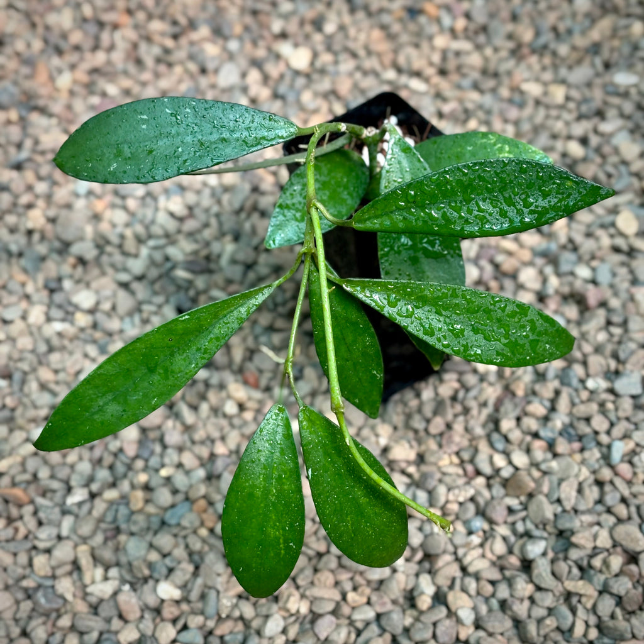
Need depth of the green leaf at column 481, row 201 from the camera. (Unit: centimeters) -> approx. 38.8 centimeters
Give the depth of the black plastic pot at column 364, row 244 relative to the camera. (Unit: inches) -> approx. 20.0 inches
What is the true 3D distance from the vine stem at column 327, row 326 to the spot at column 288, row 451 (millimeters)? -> approx. 55 millimeters
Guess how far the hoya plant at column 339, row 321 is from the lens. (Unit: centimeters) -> approx. 43.1 centimeters
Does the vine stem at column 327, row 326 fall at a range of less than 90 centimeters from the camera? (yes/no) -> yes
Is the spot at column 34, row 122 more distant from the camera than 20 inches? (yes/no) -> yes
